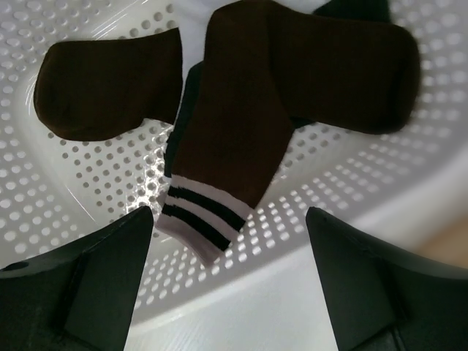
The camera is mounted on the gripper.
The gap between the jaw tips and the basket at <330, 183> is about 11.5 centimetres.
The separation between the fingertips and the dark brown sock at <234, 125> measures 8.3 centimetres.
